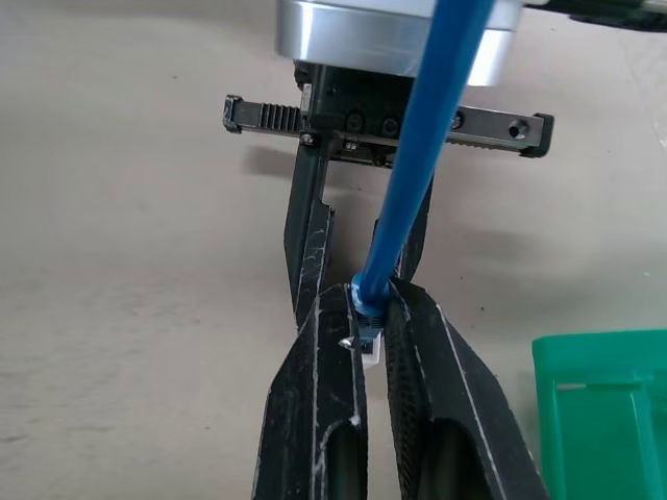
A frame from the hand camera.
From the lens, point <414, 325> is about 0.073 metres away.
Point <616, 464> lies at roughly 0.111 metres from the camera.
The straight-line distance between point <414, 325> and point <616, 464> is 0.087 metres.
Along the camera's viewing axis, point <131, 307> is 0.144 metres out.
